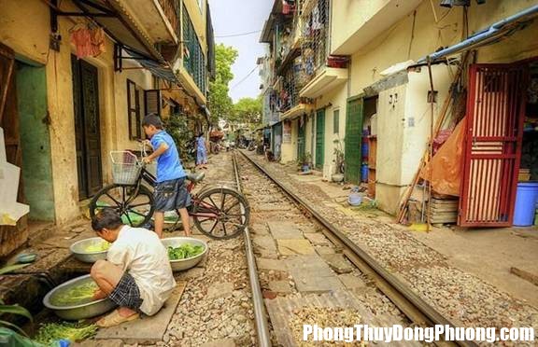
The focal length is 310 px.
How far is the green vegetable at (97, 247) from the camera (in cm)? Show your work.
Edge pixels: (85, 248), (109, 245)
Actual size ≈ 32.4 cm
Size in pixels = √((109 - 85)² + (248 - 245)²) = 24 px
Depth = focal length × actual size / size in pixels = 310 × 32.4 / 24 = 418.5 cm
